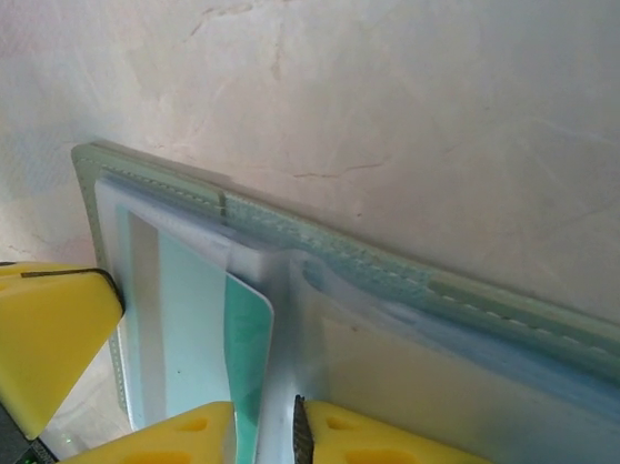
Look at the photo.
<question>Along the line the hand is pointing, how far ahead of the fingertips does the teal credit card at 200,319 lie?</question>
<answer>It's 21mm.</answer>
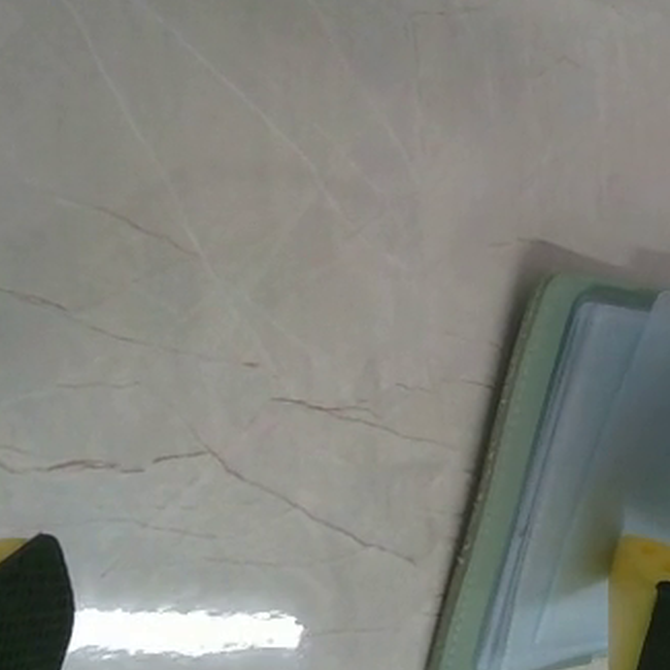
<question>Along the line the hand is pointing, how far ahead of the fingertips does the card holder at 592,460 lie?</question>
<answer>It's 91mm.</answer>
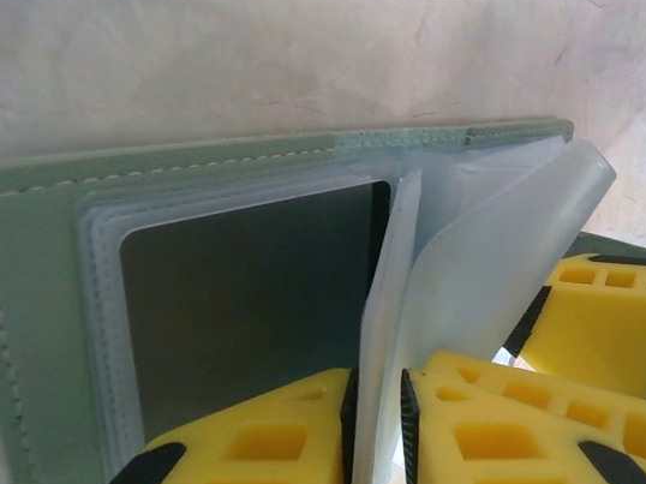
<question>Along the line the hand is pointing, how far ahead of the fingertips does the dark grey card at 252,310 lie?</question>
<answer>It's 9mm.</answer>
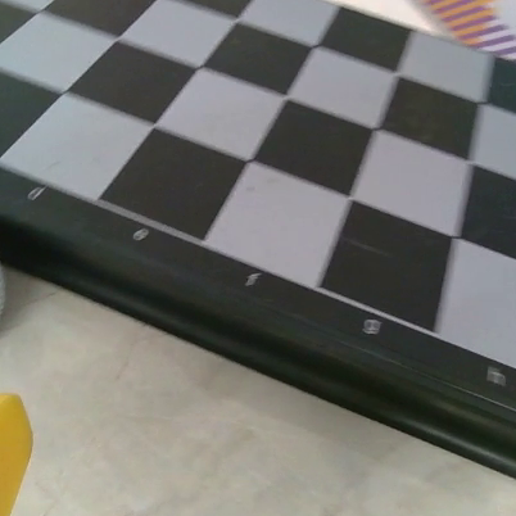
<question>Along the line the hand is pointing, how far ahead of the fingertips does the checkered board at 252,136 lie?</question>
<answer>It's 124mm.</answer>
